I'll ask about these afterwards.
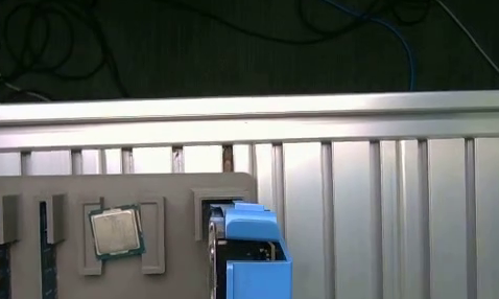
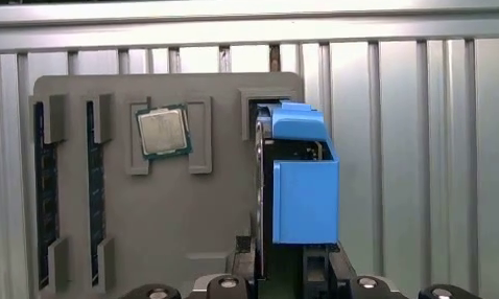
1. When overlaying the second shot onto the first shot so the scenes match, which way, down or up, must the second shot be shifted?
Down
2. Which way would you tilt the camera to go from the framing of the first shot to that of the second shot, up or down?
Down
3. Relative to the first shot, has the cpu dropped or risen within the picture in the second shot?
Risen
